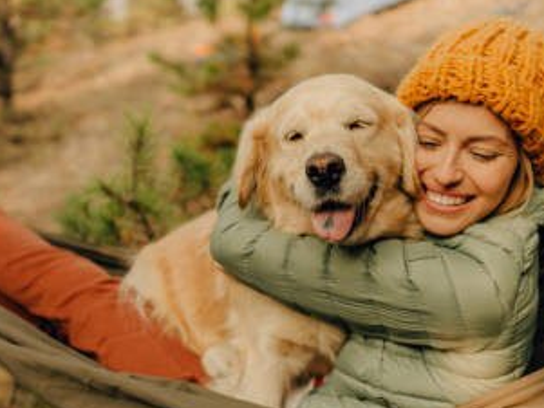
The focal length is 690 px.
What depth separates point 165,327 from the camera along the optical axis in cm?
221

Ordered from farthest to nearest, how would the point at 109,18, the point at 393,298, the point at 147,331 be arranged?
the point at 109,18 > the point at 147,331 > the point at 393,298

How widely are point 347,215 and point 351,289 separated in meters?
0.19

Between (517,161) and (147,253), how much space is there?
4.05 feet

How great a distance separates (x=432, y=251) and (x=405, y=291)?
0.13 meters

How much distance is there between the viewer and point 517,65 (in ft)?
5.32

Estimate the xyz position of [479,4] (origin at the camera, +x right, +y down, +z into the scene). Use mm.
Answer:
(2503, -2407, 8131)

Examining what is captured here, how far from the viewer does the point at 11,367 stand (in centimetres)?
178

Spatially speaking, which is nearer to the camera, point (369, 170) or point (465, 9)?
point (369, 170)

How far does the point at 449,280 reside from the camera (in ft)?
5.07

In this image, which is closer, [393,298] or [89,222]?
[393,298]

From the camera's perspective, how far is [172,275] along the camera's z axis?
223 centimetres

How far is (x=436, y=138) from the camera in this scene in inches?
68.7

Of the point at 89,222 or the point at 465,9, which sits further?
the point at 465,9

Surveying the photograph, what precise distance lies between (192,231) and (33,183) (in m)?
4.74

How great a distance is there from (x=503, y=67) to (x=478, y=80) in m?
0.07

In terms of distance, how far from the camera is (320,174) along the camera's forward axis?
5.59ft

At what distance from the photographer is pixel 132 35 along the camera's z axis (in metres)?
11.4

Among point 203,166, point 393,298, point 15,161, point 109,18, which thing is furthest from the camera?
point 109,18

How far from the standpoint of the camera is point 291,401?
6.50 feet

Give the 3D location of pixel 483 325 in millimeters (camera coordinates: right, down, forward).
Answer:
(478, 276, 1520)

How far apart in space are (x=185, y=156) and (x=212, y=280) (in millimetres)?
877

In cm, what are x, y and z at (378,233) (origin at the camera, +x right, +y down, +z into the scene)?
(28, 8, 178)
